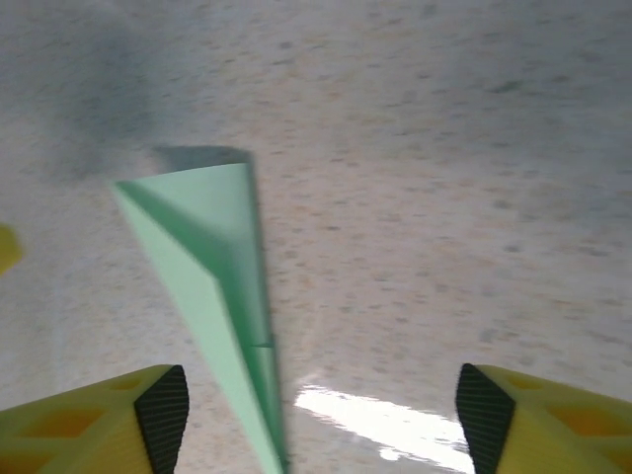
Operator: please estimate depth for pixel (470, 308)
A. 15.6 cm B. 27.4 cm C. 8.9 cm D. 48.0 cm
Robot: A.
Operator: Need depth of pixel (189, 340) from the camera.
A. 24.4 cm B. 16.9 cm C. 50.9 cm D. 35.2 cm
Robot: A.
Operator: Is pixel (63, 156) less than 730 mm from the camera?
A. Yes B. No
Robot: A.
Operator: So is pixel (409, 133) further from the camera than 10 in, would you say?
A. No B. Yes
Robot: A.
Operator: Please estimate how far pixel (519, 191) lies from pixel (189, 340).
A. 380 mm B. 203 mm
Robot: B.
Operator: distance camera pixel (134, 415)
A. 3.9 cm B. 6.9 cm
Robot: B.
